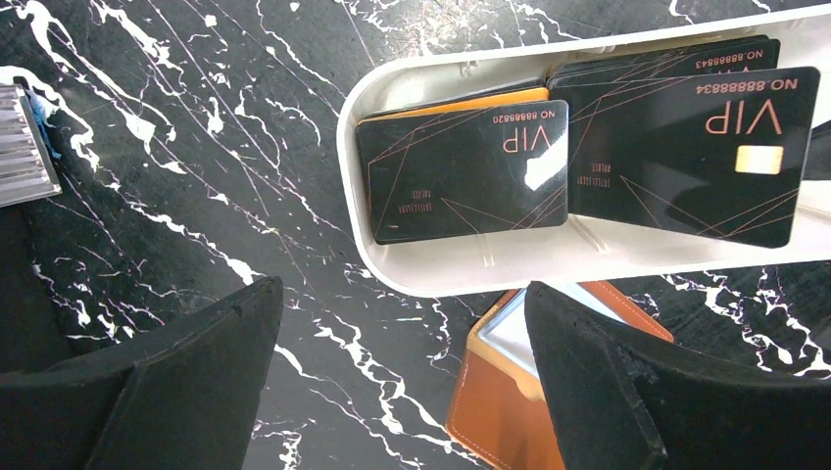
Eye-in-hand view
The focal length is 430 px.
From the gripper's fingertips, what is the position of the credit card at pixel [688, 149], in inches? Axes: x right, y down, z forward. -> (4.1, -2.0, 0.2)
